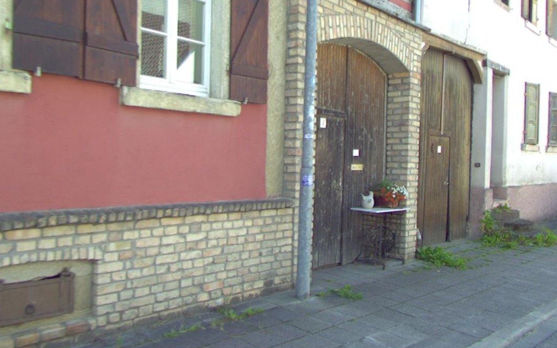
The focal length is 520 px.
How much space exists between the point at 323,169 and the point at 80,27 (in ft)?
12.5

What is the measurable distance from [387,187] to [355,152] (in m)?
0.69

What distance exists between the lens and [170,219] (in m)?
4.32

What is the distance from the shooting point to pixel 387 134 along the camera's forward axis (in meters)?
7.94

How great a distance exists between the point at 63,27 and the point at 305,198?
9.29 ft

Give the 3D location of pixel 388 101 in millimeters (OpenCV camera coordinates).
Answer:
(1623, -1041, 7923)

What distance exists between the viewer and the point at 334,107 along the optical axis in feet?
22.5

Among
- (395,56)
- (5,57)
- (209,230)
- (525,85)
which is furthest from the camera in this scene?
(525,85)

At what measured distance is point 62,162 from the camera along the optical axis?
361cm

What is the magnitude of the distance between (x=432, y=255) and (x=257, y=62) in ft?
14.4

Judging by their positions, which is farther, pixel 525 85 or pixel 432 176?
pixel 525 85

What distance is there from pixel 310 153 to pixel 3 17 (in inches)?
135

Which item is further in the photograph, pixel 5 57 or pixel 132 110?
pixel 132 110

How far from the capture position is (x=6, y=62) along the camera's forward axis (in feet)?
10.7

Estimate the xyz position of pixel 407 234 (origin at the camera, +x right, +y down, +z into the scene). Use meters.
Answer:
(1.84, 0.84, 7.73)

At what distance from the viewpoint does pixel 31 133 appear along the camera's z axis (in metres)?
3.43

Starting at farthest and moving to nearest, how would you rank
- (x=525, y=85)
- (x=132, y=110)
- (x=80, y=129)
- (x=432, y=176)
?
(x=525, y=85)
(x=432, y=176)
(x=132, y=110)
(x=80, y=129)

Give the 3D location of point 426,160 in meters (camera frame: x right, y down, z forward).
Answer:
(2.50, -0.23, 9.14)

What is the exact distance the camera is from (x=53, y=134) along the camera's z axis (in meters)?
3.56

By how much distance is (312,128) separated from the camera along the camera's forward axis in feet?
17.4

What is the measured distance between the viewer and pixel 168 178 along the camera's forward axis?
4396 millimetres

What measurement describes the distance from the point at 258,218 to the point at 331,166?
196 cm

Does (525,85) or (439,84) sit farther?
(525,85)
